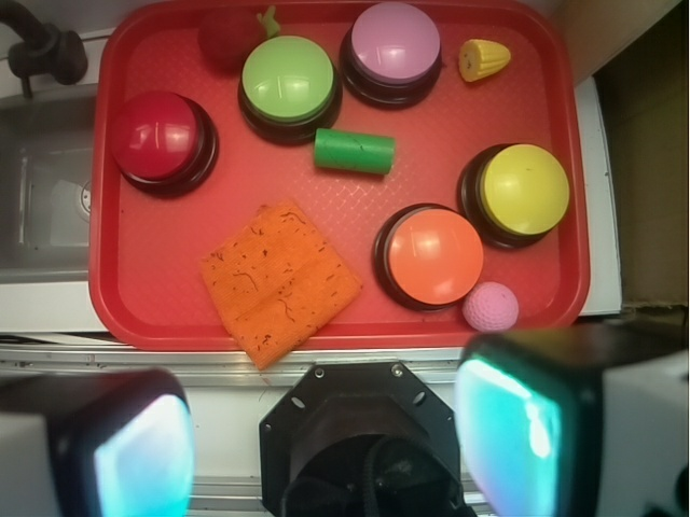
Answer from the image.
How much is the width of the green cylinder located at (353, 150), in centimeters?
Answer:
3.0
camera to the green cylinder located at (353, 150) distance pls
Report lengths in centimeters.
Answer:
27.7
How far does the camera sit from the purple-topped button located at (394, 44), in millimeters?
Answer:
276
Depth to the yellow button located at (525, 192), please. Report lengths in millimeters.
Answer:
266
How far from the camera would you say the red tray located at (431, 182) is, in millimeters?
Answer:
301
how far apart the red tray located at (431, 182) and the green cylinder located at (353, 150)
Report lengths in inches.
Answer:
3.0
